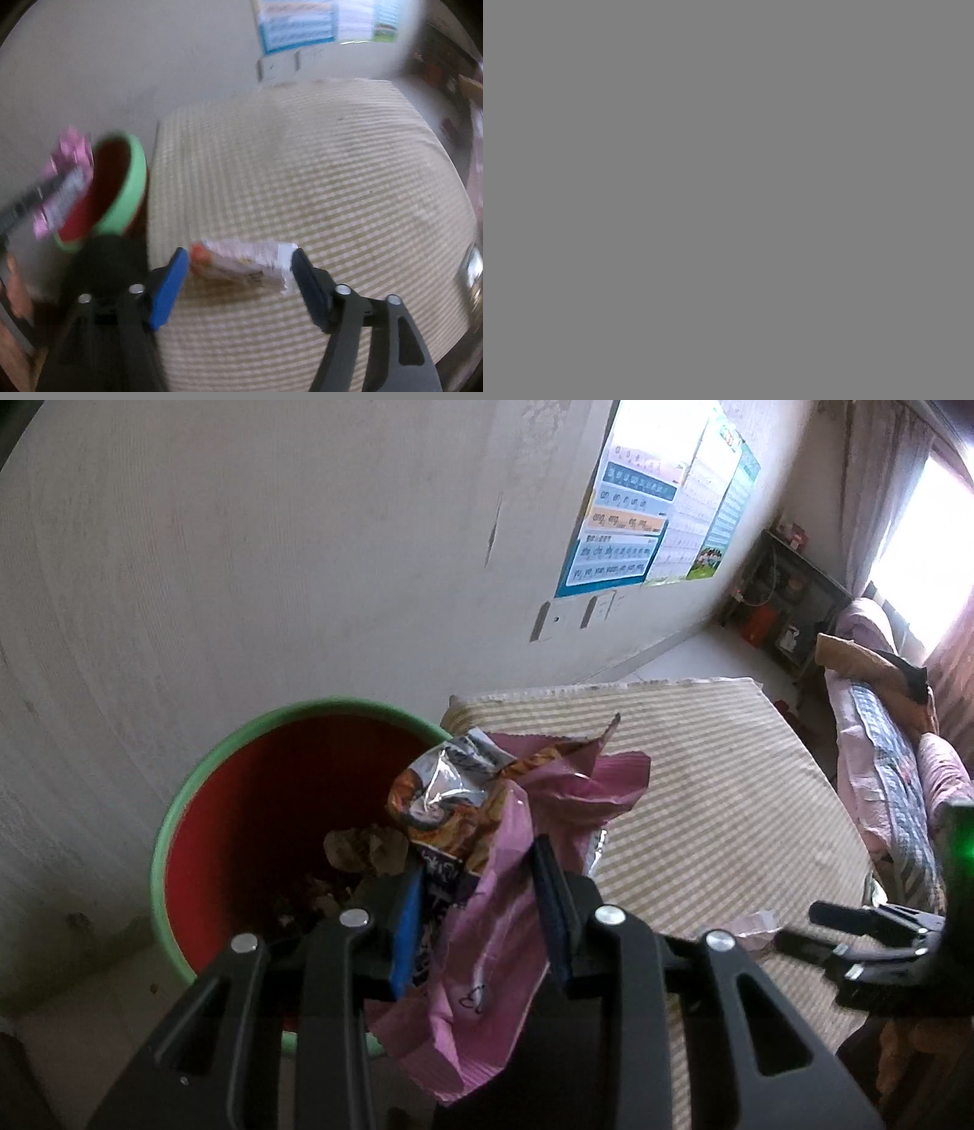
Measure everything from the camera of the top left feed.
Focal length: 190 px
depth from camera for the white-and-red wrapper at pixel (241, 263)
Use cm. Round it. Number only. 14
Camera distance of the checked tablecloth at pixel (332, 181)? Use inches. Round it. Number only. 8
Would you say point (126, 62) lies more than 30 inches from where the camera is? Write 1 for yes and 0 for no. 0
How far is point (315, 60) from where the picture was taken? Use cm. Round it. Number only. 59
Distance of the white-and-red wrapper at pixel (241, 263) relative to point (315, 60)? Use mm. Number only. 815
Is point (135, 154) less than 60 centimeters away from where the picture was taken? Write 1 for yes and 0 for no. 1
